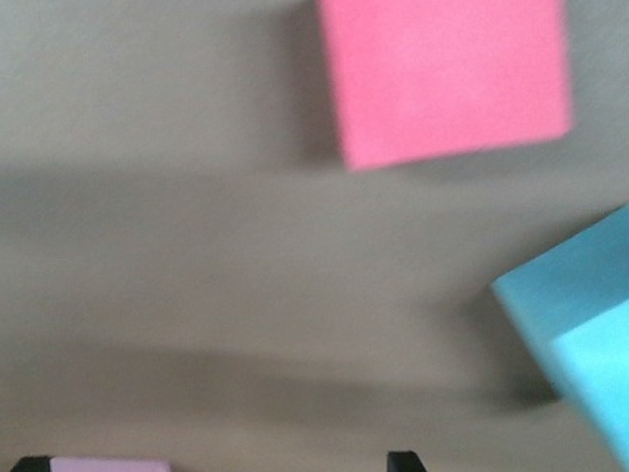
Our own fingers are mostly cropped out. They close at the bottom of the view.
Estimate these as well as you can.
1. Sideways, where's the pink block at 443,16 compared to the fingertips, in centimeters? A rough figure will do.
Roughly 6 cm to the right for the pink block at 443,16.
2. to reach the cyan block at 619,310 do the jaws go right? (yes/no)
yes
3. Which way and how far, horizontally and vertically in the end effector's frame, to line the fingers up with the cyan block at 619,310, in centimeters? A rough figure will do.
The alignment correction needed for the cyan block at 619,310 in gripper coordinates is 12 cm to the right and 4 cm up.
